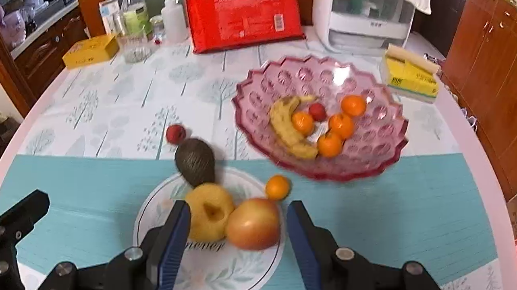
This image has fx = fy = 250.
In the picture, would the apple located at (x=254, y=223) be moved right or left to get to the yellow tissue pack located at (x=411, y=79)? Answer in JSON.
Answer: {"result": "right"}
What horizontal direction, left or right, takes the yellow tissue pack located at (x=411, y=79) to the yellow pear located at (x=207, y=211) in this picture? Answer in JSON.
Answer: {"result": "left"}
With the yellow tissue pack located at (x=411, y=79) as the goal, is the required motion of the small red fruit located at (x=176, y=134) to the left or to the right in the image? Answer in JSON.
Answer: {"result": "right"}
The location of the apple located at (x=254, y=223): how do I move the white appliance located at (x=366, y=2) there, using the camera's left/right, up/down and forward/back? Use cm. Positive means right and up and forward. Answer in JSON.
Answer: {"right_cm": -29.0, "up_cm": -41.9, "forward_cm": -21.4}
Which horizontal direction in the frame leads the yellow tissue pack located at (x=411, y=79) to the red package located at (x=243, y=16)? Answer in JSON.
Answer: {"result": "left"}
